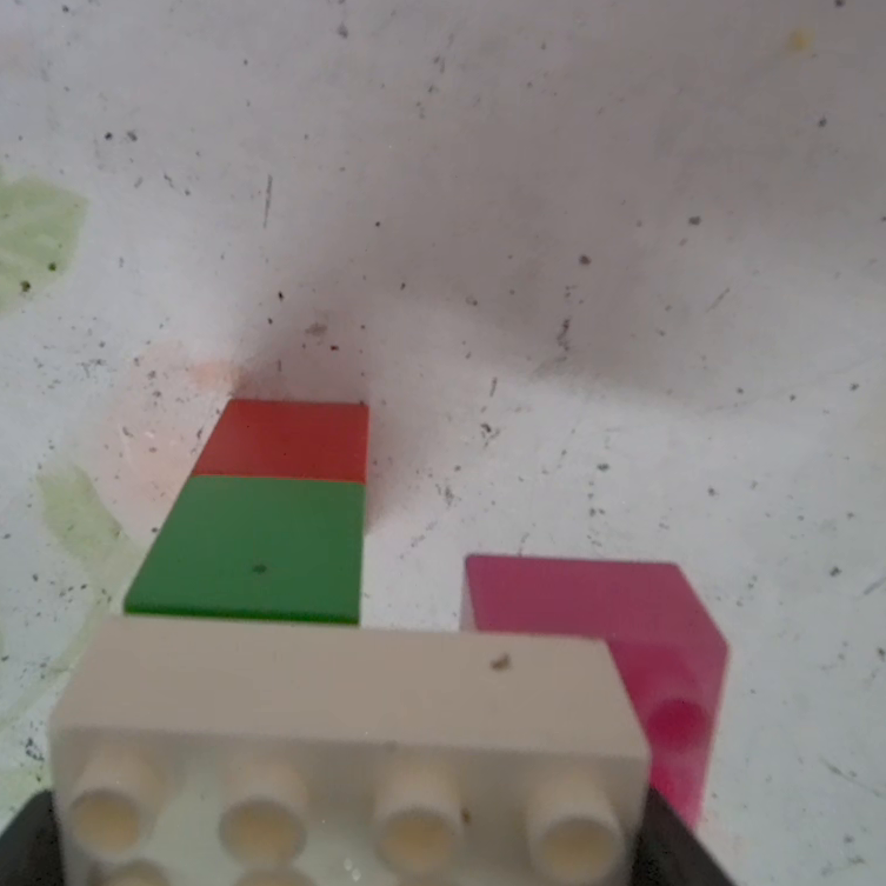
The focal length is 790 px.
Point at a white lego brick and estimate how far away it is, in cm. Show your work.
Pixel: (448, 755)
Endpoints: (56, 792), (638, 823)
Size in pixels = √((638 - 56)² + (823 - 792)²) = 583 px
Real size ≈ 6.0 cm
Depth = focal length · real size / size in pixels = 790 · 6.0 / 583 = 8.1 cm
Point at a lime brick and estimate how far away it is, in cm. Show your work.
Pixel: (260, 550)
Endpoints: (153, 543), (361, 553)
Size in pixels = √((361 - 153)² + (553 - 543)²) = 208 px
Real size ≈ 3.3 cm
Depth = focal length · real size / size in pixels = 790 · 3.3 / 208 = 12.5 cm
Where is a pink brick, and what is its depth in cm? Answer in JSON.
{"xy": [675, 701], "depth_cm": 10.7}
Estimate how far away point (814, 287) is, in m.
0.17
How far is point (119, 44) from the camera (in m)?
0.16
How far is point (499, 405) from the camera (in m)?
0.18
